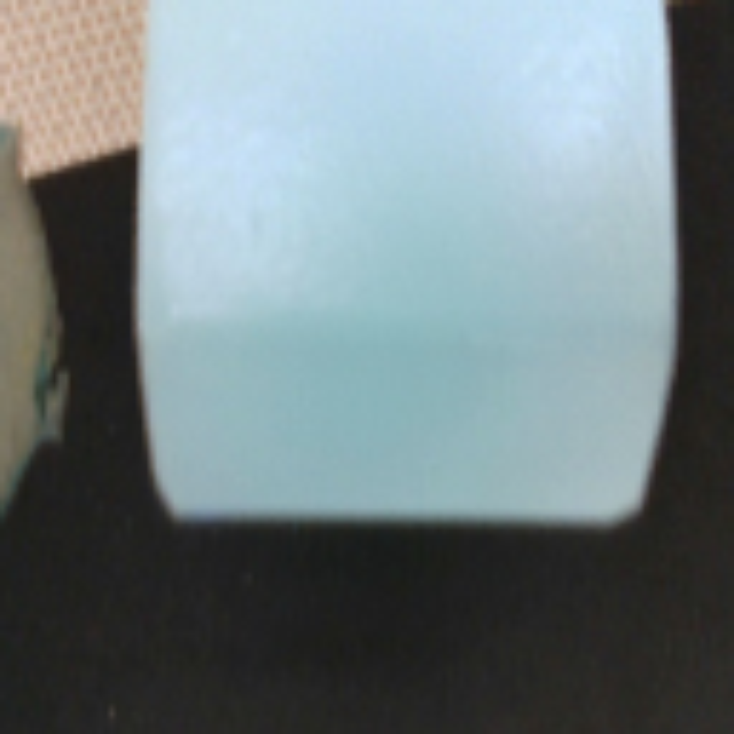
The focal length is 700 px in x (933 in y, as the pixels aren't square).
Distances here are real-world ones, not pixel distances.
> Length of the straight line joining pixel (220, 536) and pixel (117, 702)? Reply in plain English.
4.8 cm
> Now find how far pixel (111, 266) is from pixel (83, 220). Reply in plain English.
0.8 cm or so.
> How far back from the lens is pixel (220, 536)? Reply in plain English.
15.4 cm from the camera.
